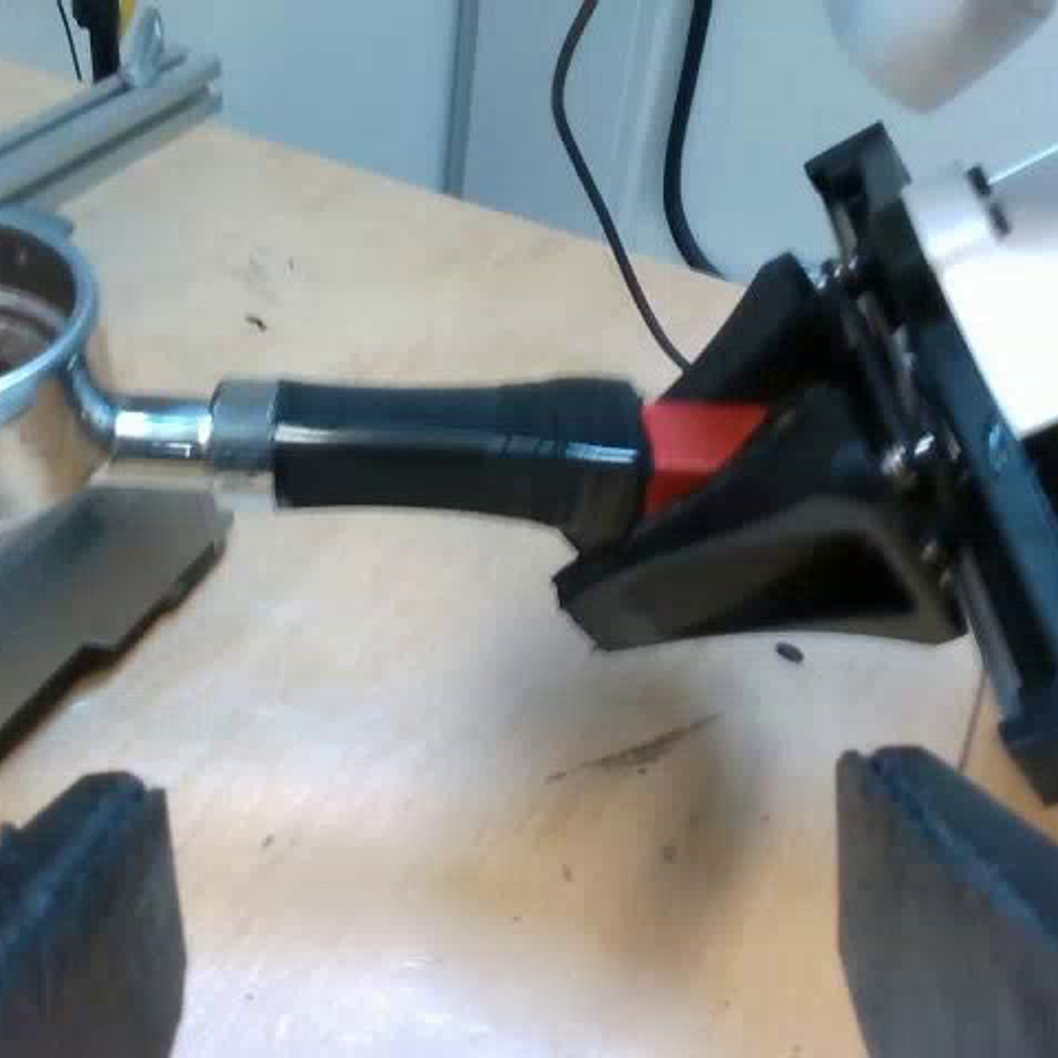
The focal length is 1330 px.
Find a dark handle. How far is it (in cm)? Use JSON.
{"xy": [552, 452], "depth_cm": 24.3}
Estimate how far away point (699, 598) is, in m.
0.251
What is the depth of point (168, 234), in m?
0.626
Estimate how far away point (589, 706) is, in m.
0.428
